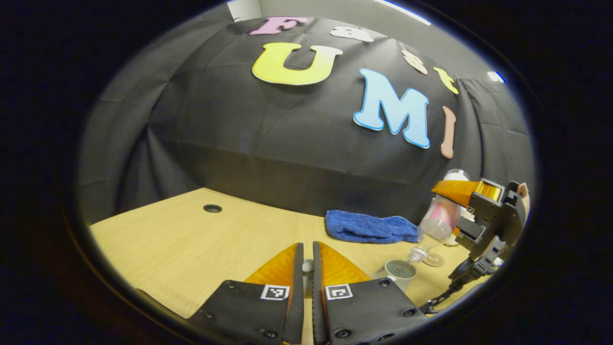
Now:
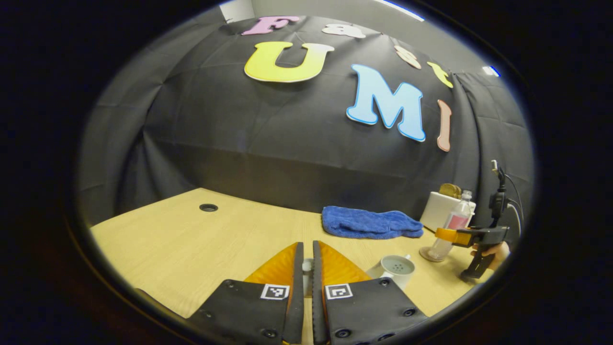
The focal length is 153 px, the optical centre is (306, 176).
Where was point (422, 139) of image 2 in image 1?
[427, 145]
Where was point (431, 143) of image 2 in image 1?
[435, 149]
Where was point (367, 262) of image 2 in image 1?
[369, 265]
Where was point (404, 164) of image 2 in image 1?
[408, 170]
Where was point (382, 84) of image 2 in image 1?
[389, 90]
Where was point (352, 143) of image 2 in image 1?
[357, 148]
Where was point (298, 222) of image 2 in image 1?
[301, 225]
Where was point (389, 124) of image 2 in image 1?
[394, 130]
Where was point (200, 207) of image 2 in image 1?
[204, 207]
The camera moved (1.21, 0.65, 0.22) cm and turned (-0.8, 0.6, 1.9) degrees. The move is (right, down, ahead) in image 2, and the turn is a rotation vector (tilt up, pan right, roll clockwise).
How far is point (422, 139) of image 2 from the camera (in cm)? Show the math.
Match in image 1: (427, 145)
Lens distortion: too large to triangulate
Estimated depth ≈ 51.7 cm
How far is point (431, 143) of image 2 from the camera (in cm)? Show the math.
Match in image 1: (435, 149)
Lens distortion: too large to triangulate
Estimated depth ≈ 53.3 cm
